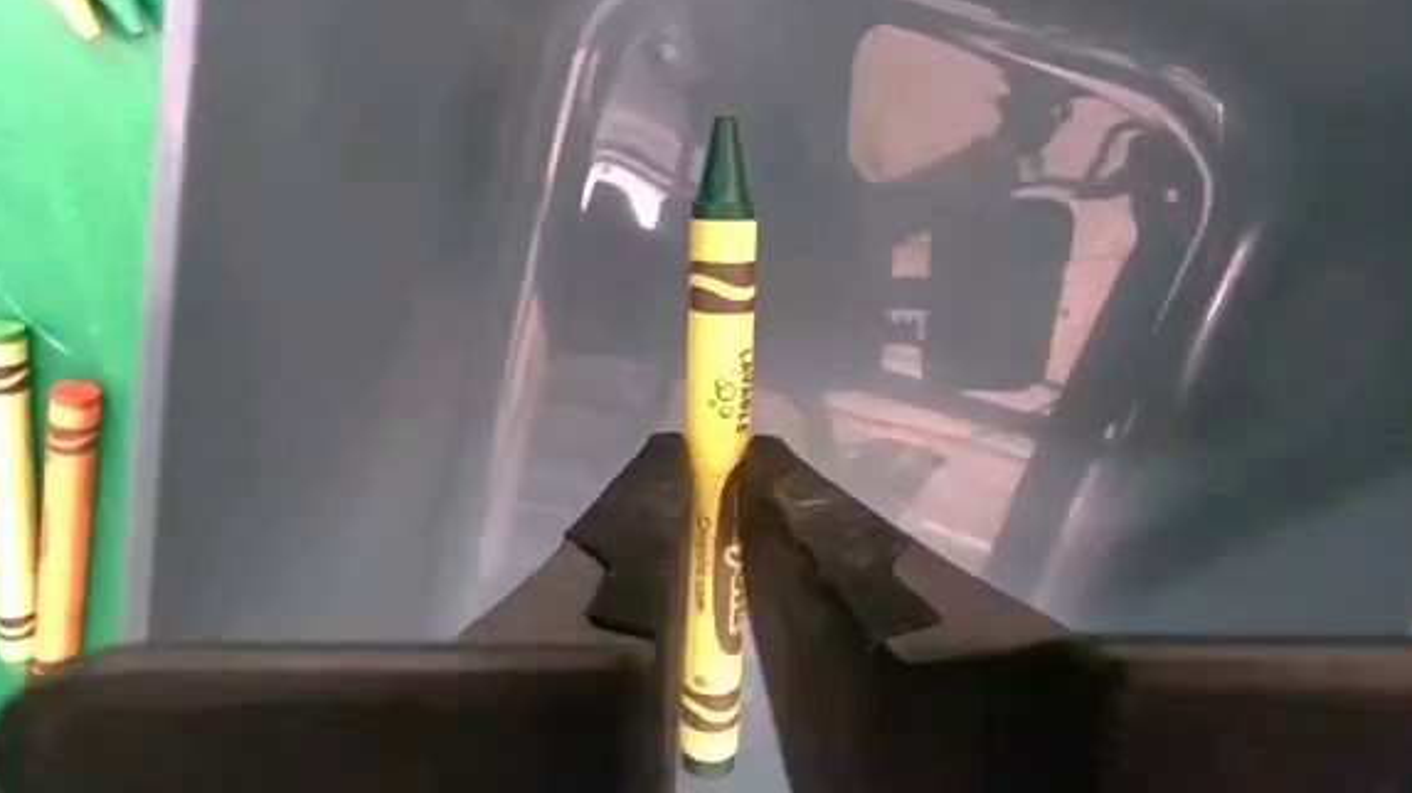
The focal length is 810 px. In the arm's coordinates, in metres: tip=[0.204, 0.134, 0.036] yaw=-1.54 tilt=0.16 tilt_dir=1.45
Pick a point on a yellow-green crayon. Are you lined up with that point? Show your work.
Yellow-green crayon: at (723, 240)
Where the gripper would land: (740, 374)
Gap right in the picture: about -0.001 m
Gap up in the picture: about 0.034 m
Picture right, in the arm's axes = (cos(yaw), sin(yaw)) = (cos(-1.54), sin(-1.54)) = (0.031, -1.000)
Picture up, in the arm's axes = (-sin(yaw), cos(yaw)) = (1.000, 0.031)
Move = gap right * picture right + gap up * picture up = -0.001 * (0.031, -1.000) + 0.034 * (1.000, 0.031) = (0.034, 0.002) m
Target = tip + move = (0.204, 0.134) + (0.034, 0.002) = (0.238, 0.136) m
Distance to move = sqrt(0.034^2 + 0.002^2) = 0.034 m
Lined up (within 0.02 m)? 0.034 >= 0.02, so no
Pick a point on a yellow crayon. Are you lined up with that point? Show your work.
Yellow crayon: at (1, 353)
Where the gripper would land: (740, 374)
Gap right in the picture: about -0.149 m
Gap up in the picture: about -0.002 m
Picture right, in the arm's axes = (cos(yaw), sin(yaw)) = (cos(-1.54), sin(-1.54)) = (0.031, -1.000)
Picture up, in the arm's axes = (-sin(yaw), cos(yaw)) = (1.000, 0.031)
Move = gap right * picture right + gap up * picture up = -0.149 * (0.031, -1.000) + (-0.002) * (1.000, 0.031) = (-0.007, 0.149) m
Target = tip + move = (0.204, 0.134) + (-0.007, 0.149) = (0.197, 0.283) m
Distance to move = sqrt((-0.007)^2 + 0.149^2) = 0.149 m
Lined up (within 0.02 m)? 0.149 >= 0.02, so no
